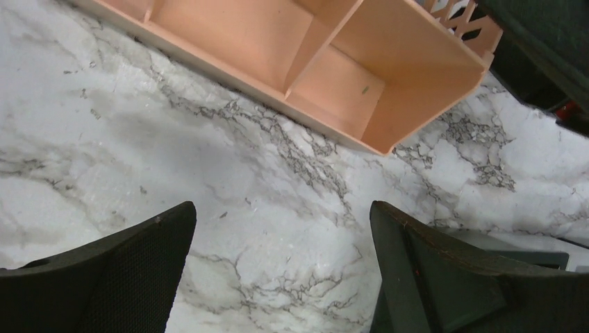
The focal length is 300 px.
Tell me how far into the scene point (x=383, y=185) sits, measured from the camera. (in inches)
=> It's about 10.3 inches away.
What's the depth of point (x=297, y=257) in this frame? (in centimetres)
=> Point (x=297, y=257) sits about 24.4 centimetres away.
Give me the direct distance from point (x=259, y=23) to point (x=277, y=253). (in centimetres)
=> Somewhere around 16.6 centimetres.
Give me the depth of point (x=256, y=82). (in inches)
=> Point (x=256, y=82) sits about 6.7 inches away.
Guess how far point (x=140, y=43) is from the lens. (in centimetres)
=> The camera is 18.1 centimetres from point (x=140, y=43).
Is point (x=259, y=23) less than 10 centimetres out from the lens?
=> No.
